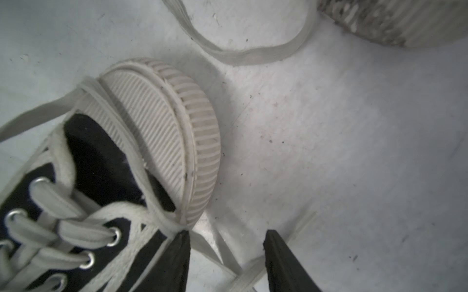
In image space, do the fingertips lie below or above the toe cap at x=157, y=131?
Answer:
below
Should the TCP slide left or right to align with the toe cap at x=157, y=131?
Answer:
left
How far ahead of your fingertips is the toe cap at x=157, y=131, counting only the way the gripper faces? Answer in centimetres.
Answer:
1.1 cm
